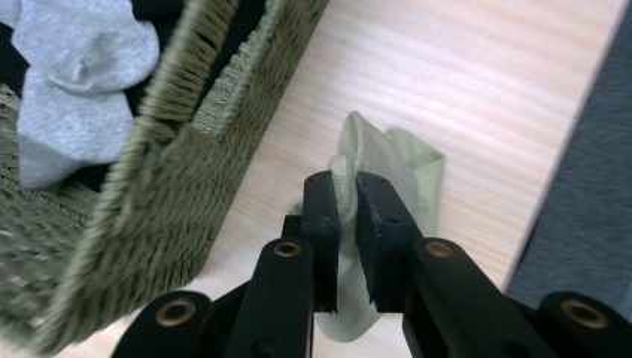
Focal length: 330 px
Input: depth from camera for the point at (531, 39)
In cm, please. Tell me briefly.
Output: 20.8 cm or so.
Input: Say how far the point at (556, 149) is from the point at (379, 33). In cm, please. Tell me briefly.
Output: 13.6 cm
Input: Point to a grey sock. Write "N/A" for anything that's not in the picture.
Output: (73, 82)
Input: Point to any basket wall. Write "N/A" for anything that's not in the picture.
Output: (149, 224)
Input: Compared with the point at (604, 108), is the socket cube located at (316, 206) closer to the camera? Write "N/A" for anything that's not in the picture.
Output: N/A
